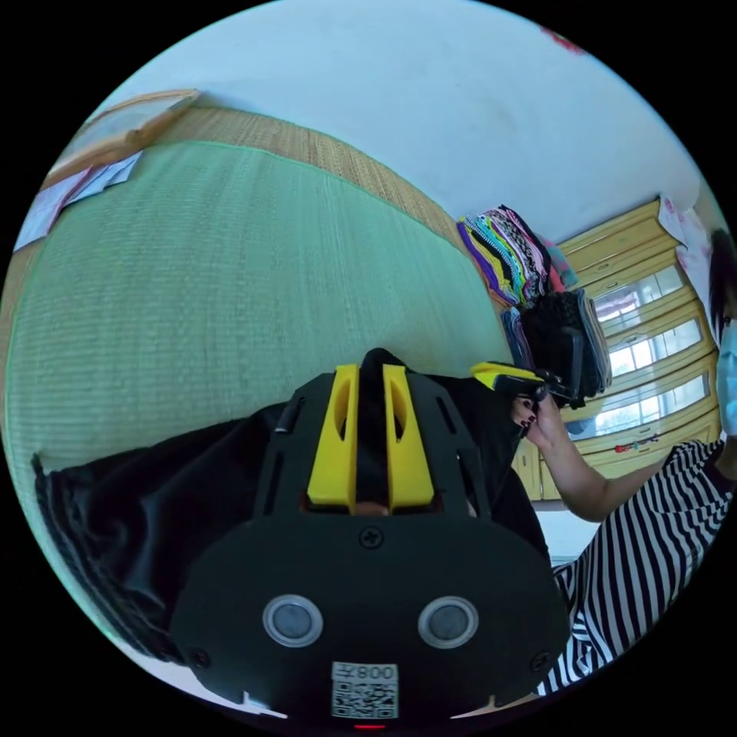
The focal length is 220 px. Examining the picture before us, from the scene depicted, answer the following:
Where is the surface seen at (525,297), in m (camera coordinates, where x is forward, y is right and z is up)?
(1.160, 1.024, 0.516)

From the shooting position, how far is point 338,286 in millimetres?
422

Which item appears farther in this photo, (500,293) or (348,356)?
(500,293)

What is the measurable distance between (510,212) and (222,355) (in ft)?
5.061

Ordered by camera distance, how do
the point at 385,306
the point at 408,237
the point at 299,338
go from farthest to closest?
the point at 408,237 > the point at 385,306 > the point at 299,338

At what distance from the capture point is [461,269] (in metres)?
0.903

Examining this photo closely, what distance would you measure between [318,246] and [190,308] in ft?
0.953

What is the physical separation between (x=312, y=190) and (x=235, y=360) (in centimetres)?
50.0

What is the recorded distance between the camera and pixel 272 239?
34.9cm

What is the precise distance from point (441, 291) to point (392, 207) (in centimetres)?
37.5

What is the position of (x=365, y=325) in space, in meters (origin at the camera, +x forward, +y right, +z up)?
(0.438, -0.012, 0.102)

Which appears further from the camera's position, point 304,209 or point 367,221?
point 367,221

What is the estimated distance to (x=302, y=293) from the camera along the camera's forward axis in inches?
14.39

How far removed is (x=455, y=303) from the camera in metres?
0.740

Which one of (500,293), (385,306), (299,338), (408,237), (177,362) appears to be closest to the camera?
(177,362)

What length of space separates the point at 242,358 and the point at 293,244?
0.261 meters

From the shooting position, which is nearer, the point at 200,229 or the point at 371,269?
the point at 200,229

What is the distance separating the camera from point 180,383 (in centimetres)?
21.9

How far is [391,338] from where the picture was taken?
477 mm

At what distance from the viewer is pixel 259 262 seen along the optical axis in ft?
1.066

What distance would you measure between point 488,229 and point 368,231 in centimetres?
97.4

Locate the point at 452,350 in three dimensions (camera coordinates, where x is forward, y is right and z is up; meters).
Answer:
(0.633, 0.251, 0.077)

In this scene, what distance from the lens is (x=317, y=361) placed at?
35.3cm
